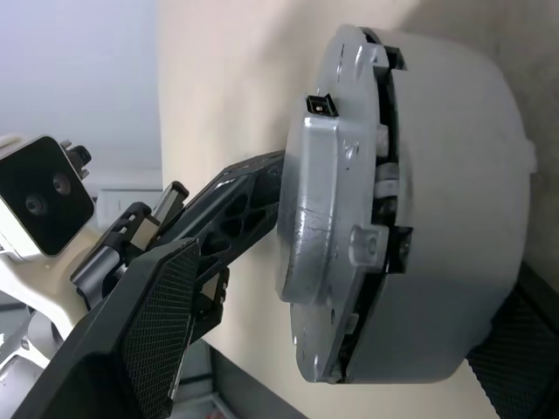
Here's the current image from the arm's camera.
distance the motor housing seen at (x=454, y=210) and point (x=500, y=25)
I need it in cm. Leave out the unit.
5.5
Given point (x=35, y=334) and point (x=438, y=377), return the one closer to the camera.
point (x=438, y=377)
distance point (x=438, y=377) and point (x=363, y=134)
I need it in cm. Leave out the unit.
5.8
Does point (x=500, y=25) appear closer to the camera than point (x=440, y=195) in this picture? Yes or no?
No.
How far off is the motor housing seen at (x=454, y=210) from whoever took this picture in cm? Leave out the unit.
6.0
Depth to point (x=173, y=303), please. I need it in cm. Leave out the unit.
7.6
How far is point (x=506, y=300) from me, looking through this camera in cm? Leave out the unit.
6.6
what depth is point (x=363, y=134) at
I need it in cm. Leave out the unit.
6.4
